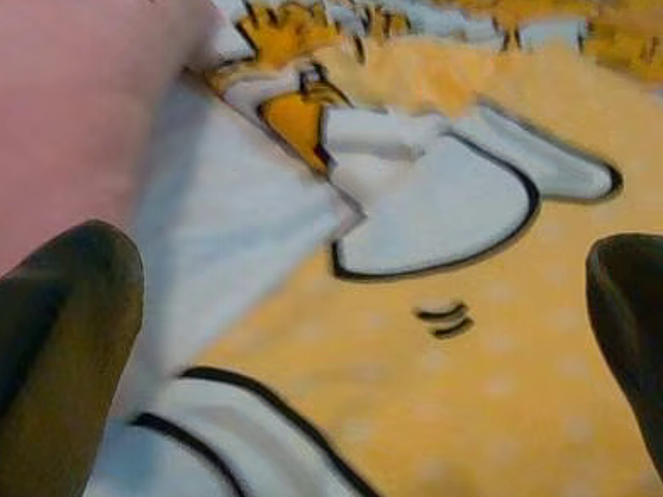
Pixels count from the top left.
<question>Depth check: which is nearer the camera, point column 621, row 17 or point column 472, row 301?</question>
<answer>Looks like point column 472, row 301.</answer>
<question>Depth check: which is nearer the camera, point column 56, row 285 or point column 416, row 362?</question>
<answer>Looks like point column 56, row 285.</answer>
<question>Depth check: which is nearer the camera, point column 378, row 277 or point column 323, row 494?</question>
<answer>Looks like point column 323, row 494.</answer>
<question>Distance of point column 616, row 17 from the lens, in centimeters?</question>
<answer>Depth: 79.0 cm.</answer>
